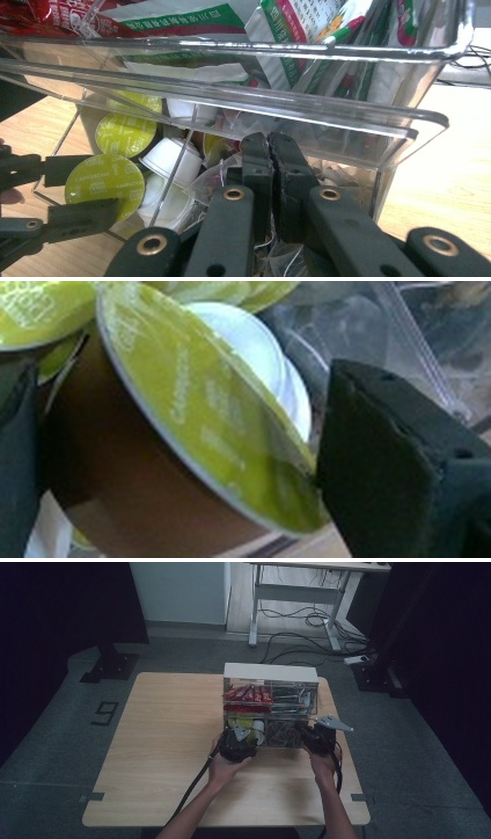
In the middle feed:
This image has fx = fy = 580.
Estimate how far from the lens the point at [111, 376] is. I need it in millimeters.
Looks like 76 millimeters.
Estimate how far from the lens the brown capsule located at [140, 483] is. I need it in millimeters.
Looks like 78 millimeters.
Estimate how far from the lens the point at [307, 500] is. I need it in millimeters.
Looks like 93 millimeters.
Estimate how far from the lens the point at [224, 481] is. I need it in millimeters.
Looks like 77 millimeters.
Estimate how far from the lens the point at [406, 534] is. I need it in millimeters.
Looks like 78 millimeters.
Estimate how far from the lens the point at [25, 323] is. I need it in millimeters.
Looks like 96 millimeters.
